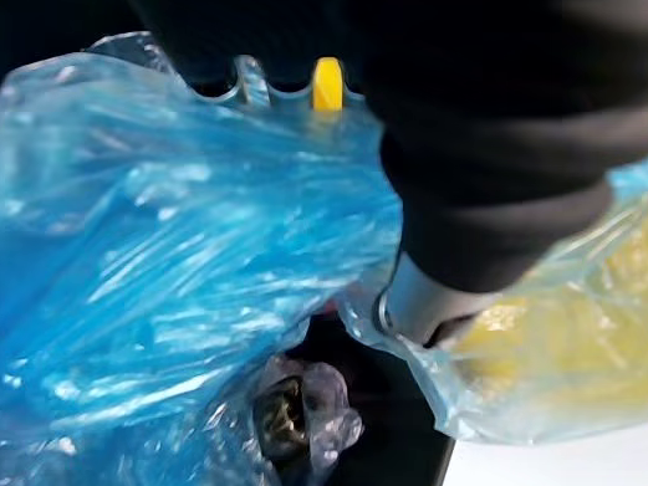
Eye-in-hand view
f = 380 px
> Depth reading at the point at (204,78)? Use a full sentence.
Looking through the camera, the point at (204,78) is about 9.2 centimeters away.
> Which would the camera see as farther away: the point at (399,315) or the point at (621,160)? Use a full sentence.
For the point at (399,315) versus the point at (621,160), the deeper object is the point at (399,315).
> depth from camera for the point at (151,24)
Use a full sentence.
The depth of the point at (151,24) is 7.3 centimeters.
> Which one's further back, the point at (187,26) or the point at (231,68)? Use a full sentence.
Comparing the point at (231,68) and the point at (187,26), the more distant object is the point at (231,68).
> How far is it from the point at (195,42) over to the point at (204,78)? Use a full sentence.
The estimated distance from the point at (204,78) to the point at (195,42) is 1.7 centimeters.
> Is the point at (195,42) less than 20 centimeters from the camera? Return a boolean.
true
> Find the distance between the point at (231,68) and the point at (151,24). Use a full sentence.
The straight-line distance between the point at (231,68) and the point at (151,24) is 2.3 centimeters.
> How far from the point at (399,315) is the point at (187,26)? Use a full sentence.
The actual distance between the point at (187,26) and the point at (399,315) is close to 8.4 centimeters.
